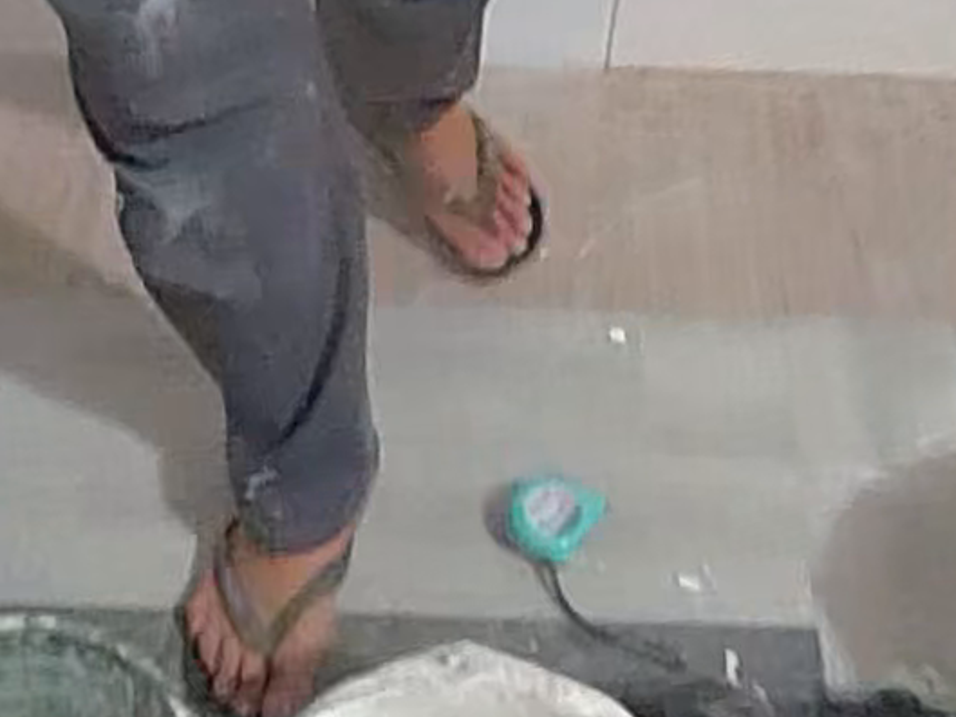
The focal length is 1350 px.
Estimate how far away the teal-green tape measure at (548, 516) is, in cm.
106.2
